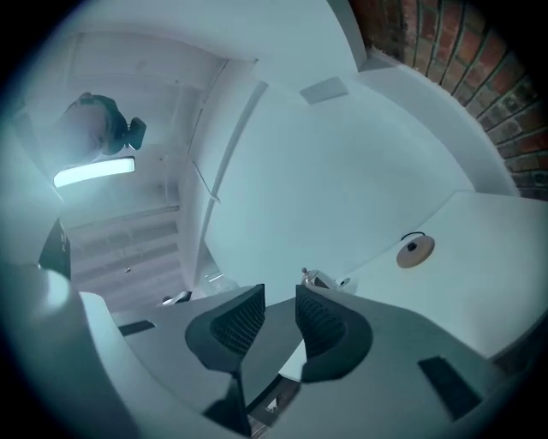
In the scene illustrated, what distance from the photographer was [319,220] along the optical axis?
0.722 metres

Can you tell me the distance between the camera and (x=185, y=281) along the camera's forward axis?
4.723 m

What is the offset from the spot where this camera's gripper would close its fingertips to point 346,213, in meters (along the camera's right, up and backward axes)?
(0.376, 0.094, -0.511)

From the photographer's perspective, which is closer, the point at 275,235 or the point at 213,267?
the point at 275,235

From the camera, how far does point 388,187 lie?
1.526 feet

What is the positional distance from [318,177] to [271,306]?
46.82 inches

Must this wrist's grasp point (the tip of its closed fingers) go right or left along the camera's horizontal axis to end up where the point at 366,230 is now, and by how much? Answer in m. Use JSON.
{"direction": "right", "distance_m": 0.466}

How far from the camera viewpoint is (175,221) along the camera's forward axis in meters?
3.298

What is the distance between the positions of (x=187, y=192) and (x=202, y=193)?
2.644ft

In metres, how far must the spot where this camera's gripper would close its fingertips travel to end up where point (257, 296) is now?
0.016

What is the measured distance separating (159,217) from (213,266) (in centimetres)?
191.6

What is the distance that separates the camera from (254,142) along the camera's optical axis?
0.919 meters

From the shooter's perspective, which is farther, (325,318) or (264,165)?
(264,165)

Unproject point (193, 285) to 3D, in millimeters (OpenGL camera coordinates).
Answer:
(-3085, -2451, -4098)

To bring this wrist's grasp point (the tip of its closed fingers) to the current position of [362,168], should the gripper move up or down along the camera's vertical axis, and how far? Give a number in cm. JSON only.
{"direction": "up", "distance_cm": 30.3}

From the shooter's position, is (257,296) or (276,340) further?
(276,340)

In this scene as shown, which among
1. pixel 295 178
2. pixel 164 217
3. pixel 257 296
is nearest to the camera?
pixel 257 296

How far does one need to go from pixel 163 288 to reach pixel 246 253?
571.4 cm

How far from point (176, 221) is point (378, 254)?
4304 millimetres

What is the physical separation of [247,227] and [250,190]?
1.124 ft

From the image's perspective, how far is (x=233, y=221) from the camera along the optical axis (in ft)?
4.298

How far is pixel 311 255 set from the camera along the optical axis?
2.632 ft

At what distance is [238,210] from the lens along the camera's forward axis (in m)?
1.211

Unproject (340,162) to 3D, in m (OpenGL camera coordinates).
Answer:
(0.333, 0.297, -0.583)

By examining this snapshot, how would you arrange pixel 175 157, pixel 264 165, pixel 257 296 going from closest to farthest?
pixel 257 296 → pixel 264 165 → pixel 175 157

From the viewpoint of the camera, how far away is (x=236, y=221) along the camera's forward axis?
4.173ft

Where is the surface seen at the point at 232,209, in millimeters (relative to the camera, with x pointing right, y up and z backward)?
(-433, 115, -1278)
